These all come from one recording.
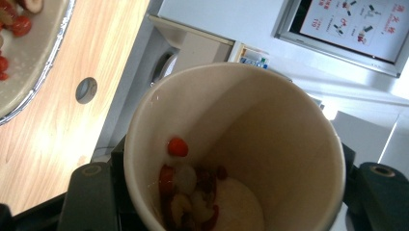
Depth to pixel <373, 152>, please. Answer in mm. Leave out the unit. 1875
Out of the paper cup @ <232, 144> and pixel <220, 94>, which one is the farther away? paper cup @ <232, 144>
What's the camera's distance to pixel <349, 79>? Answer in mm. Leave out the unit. 1295
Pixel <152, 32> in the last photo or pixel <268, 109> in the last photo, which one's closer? pixel <268, 109> in the last photo
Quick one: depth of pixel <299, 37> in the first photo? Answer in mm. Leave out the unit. 1341
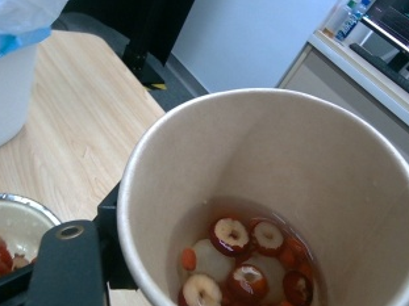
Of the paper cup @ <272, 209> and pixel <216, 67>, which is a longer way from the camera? pixel <216, 67>
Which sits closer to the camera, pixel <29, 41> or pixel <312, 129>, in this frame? pixel <312, 129>
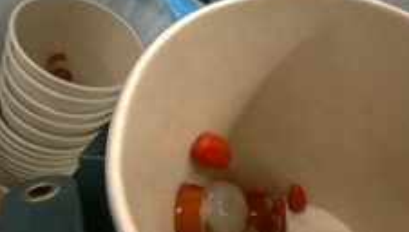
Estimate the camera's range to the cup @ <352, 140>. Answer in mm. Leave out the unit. 117
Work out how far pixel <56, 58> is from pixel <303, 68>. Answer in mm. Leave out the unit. 220
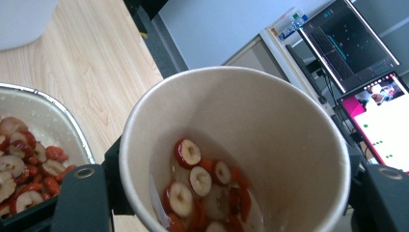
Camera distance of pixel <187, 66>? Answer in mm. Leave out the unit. 1722
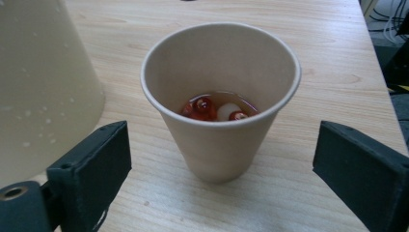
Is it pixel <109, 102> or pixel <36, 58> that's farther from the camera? pixel <109, 102>
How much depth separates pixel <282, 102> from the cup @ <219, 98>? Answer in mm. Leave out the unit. 72
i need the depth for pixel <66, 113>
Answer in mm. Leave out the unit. 151
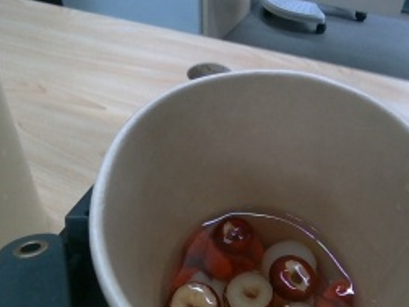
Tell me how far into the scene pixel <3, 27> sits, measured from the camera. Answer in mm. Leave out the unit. 480
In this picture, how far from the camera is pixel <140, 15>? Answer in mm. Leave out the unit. 1719
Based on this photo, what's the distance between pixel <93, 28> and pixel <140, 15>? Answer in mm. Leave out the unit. 1348
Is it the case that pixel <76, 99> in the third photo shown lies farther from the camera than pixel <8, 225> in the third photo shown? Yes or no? Yes
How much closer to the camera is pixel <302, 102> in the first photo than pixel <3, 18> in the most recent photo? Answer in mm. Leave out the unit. 413
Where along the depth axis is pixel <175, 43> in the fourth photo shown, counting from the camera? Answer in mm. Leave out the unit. 1759
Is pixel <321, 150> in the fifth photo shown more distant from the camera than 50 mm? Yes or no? Yes
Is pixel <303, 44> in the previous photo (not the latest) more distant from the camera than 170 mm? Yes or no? Yes
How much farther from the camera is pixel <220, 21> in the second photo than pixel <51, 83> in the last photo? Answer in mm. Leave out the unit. 1249
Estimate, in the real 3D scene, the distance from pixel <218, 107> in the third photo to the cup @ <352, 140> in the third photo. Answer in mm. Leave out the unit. 43
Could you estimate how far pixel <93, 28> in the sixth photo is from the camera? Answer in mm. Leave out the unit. 477
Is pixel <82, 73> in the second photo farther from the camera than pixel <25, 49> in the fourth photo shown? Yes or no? Yes
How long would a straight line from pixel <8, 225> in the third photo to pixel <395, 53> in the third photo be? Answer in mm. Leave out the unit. 83
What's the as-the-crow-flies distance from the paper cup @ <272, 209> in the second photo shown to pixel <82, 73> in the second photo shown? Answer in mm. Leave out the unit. 497
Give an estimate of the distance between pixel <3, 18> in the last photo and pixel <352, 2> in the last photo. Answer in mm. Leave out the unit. 1198
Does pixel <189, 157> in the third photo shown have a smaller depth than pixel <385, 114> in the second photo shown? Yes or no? Yes
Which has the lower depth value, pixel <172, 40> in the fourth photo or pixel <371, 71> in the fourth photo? pixel <371, 71> in the fourth photo
